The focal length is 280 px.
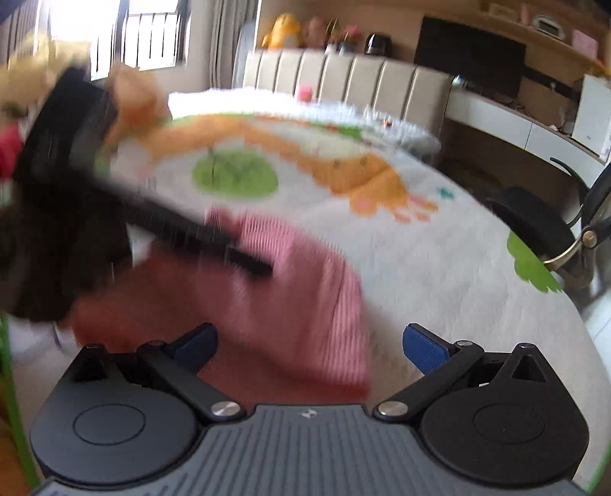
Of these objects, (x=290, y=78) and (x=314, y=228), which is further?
(x=290, y=78)

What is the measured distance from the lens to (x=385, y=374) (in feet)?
0.68

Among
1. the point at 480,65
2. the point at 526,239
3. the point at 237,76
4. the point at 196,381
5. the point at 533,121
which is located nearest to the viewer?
the point at 196,381

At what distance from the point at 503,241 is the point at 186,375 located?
497 millimetres

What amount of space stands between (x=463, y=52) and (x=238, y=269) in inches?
73.30

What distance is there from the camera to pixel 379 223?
0.39 meters

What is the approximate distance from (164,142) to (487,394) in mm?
594

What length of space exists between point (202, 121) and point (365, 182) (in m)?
0.38

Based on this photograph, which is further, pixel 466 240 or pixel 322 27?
pixel 322 27

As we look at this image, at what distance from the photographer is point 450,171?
58.31 inches

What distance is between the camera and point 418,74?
1.12m

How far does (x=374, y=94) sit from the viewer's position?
1301mm

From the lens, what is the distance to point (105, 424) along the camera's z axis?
4.2cm

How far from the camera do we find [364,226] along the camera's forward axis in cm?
37.7

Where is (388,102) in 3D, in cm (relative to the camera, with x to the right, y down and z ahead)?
(40.9, -82.4, 127.6)

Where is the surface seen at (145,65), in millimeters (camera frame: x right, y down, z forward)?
(-1430, -1703, 1736)

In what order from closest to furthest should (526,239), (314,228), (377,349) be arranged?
(377,349)
(314,228)
(526,239)

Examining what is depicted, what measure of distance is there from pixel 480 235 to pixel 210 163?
1.541ft

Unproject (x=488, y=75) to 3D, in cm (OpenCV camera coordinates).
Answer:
(103.7, -108.1, 115.3)

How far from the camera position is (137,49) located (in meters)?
1.59

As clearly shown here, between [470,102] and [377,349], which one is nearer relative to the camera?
[377,349]

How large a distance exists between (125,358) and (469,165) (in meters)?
1.92

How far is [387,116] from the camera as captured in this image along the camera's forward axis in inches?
49.42
